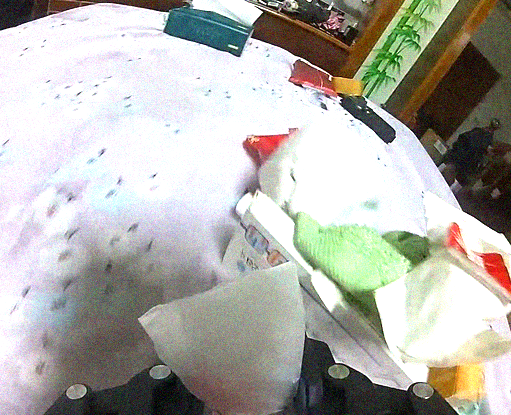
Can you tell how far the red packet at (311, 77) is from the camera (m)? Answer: 0.483 m
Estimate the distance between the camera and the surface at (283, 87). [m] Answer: 0.407 m
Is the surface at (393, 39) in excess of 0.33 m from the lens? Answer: yes
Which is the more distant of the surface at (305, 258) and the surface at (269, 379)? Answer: the surface at (305, 258)
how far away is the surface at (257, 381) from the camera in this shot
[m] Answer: 0.067 m
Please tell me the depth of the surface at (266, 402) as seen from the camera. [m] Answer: 0.067 m
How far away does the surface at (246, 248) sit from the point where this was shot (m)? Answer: 0.130 m
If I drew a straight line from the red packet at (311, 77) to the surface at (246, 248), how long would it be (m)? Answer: 0.454 m
